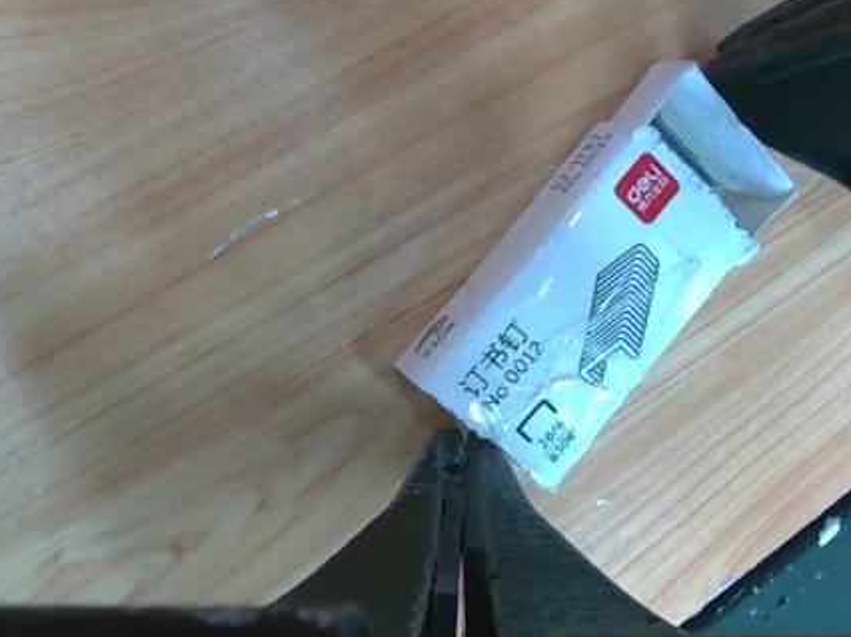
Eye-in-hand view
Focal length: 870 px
Would you mind estimating how wide the small white staple box is?
A) 6 cm
B) 3 cm
Answer: B
I'd like the real length of the small white staple box, please.
A) 2 cm
B) 4 cm
C) 7 cm
Answer: C
